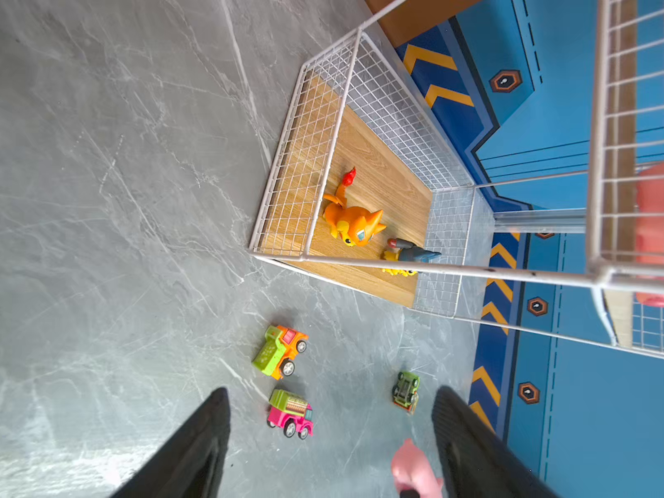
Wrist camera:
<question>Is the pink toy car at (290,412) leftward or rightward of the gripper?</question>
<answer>left</answer>
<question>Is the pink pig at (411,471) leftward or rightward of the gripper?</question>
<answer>right</answer>
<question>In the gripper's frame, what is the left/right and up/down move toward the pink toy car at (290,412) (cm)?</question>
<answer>left: 4.0 cm, down: 17.0 cm</answer>
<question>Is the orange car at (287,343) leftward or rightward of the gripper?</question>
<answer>left</answer>
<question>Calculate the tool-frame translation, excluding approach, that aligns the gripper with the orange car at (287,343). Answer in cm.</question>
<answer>left: 4.2 cm, down: 11.1 cm</answer>
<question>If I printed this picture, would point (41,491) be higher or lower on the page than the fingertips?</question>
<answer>lower</answer>
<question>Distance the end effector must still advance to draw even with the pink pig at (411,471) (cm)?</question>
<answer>5.7 cm</answer>
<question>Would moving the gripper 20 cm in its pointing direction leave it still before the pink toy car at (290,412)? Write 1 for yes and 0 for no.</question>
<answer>0</answer>
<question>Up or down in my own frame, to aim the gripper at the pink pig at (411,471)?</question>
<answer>down</answer>
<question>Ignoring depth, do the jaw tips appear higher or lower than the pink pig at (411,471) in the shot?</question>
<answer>higher</answer>
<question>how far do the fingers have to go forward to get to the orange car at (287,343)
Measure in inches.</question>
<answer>5.4 in</answer>
